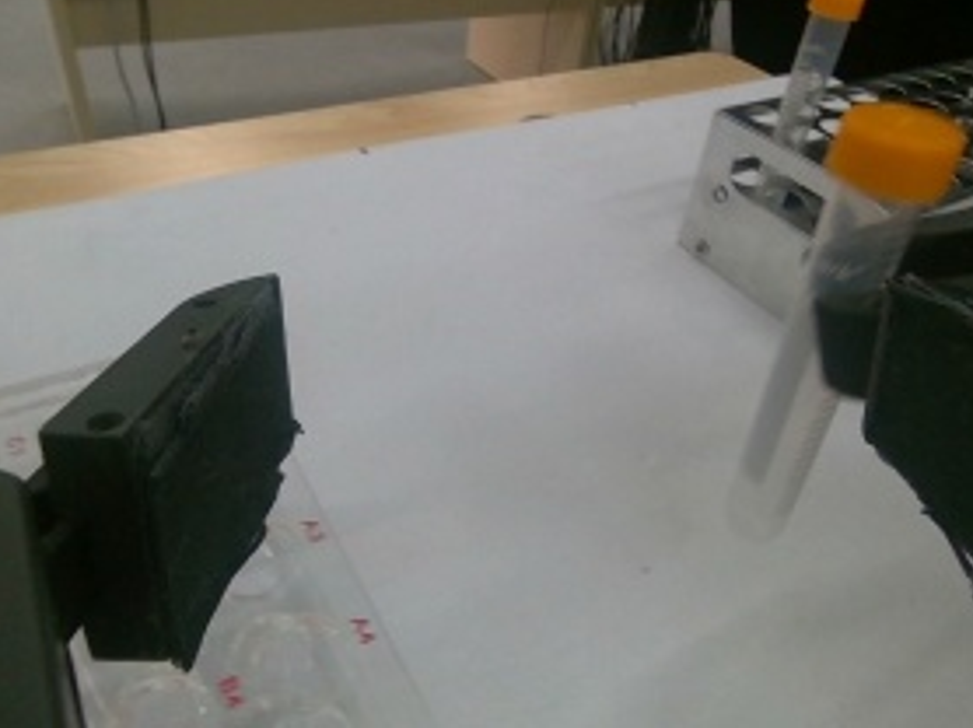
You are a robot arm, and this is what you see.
[request] Pushing the orange cap at <901, 141> from its left side in the image, would it travel toward the middle or the edge of the photo?
[reply] the edge
[request] To reach the orange cap at <901, 141> from the image centre, should the gripper move towards or away from the image's right edge?
[reply] towards
